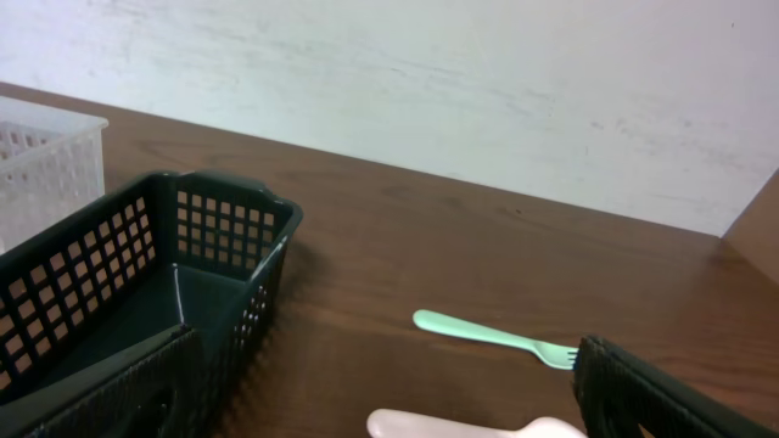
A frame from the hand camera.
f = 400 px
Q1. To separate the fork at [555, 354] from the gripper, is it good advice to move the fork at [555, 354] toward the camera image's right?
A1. yes

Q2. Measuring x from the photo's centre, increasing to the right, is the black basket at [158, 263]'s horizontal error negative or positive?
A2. negative

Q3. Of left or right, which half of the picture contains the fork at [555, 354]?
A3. right

